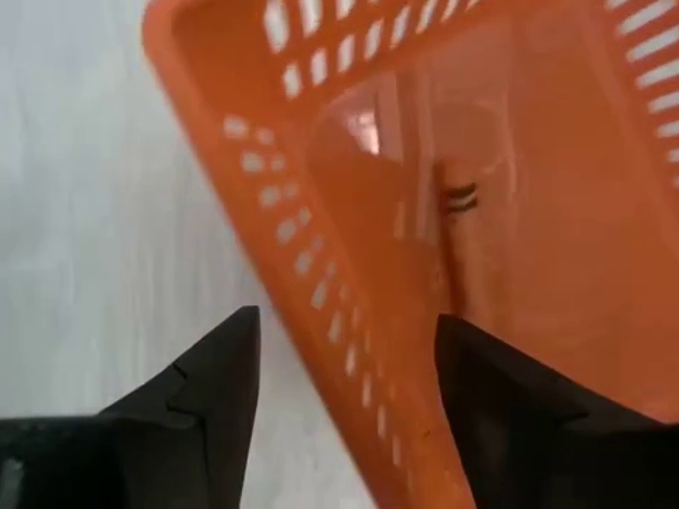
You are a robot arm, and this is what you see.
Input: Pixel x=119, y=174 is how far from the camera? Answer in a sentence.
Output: It's about 12.1 cm away.
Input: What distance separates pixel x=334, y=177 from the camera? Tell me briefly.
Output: 12.5 cm from the camera.
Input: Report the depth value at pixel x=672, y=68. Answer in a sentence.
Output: I'd estimate 12.7 cm.
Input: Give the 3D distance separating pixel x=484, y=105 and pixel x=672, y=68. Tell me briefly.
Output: Best guess: 5.0 cm.
